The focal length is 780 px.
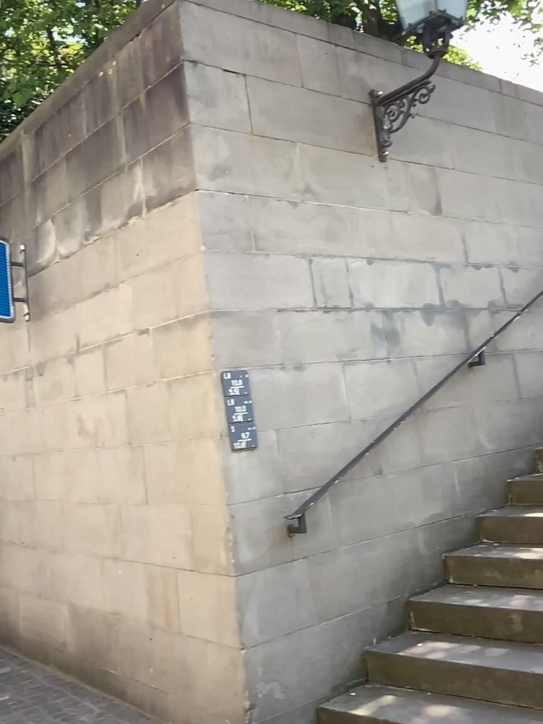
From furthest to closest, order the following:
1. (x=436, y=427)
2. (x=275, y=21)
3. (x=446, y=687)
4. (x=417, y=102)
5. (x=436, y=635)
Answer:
(x=417, y=102)
(x=436, y=427)
(x=275, y=21)
(x=436, y=635)
(x=446, y=687)

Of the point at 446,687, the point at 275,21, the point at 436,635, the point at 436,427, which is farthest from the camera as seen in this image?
the point at 436,427

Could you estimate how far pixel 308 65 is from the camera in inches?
162

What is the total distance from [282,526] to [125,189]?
1864 mm

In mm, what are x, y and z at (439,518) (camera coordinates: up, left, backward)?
(-842, -902, -4203)

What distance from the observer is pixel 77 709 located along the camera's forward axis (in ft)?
13.2

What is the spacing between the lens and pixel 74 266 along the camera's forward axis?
14.6 ft

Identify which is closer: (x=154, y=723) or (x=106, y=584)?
(x=154, y=723)

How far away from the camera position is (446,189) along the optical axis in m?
4.72

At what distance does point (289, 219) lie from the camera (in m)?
3.85

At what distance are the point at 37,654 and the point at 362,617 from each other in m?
2.34

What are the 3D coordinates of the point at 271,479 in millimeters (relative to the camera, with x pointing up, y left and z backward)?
(-527, 0, -3528)

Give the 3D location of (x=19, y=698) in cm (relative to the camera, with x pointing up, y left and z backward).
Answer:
(-185, 139, -428)

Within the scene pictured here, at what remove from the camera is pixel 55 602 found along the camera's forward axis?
4.71 meters

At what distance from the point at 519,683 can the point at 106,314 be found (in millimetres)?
2618

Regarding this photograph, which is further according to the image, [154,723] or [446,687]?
[154,723]

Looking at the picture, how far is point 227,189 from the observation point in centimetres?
363

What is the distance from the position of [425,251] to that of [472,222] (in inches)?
21.5

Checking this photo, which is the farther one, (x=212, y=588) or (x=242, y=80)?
(x=242, y=80)

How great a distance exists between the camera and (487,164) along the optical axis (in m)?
4.99

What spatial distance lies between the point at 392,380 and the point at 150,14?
218 cm

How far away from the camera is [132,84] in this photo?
392 cm

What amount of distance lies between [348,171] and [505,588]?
2274 millimetres
